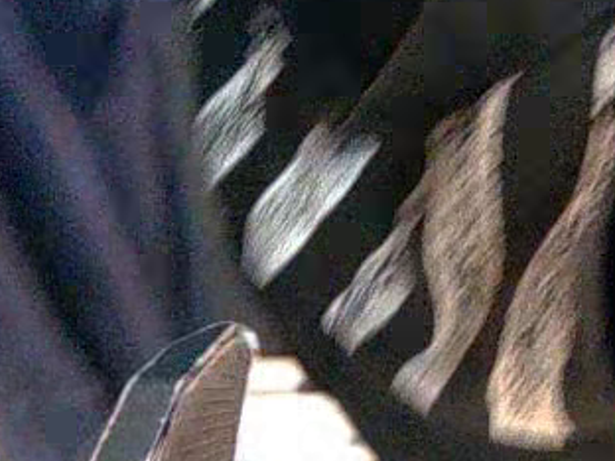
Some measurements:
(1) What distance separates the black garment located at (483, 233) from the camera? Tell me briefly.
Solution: Roughly 28.8 cm from the viewpoint.
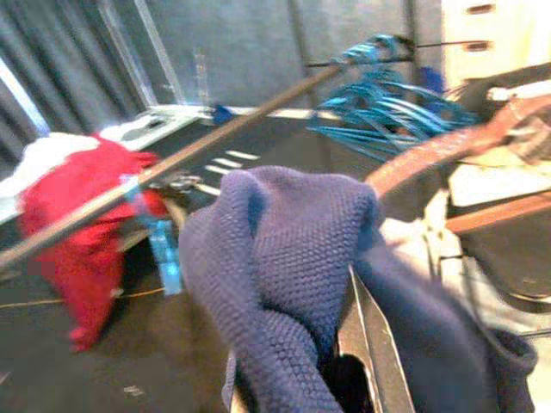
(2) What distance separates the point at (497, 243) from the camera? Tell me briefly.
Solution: Roughly 90.0 cm from the viewpoint.
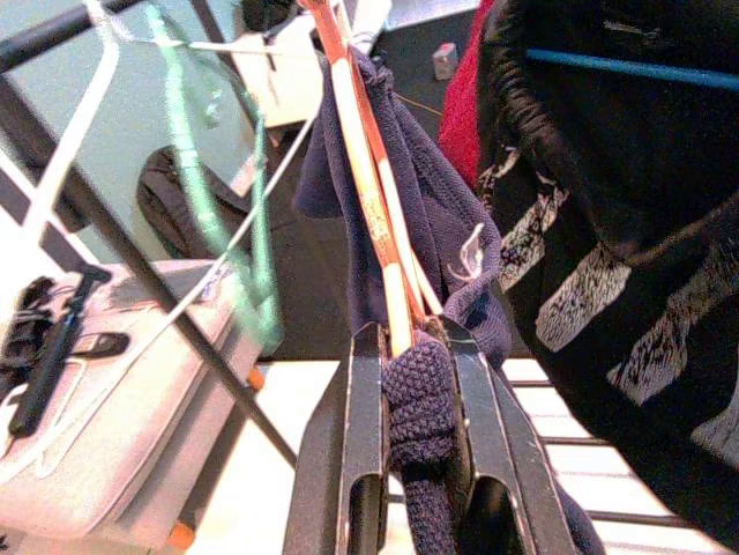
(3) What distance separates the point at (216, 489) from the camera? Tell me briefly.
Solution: Roughly 106.1 cm from the viewpoint.
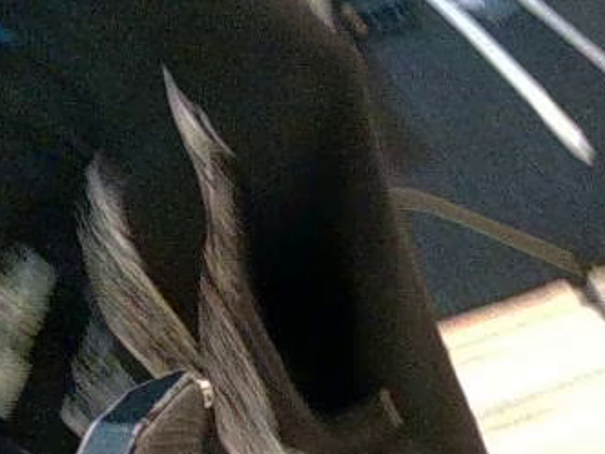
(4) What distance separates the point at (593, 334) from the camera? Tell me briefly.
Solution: Roughly 104.7 cm from the viewpoint.
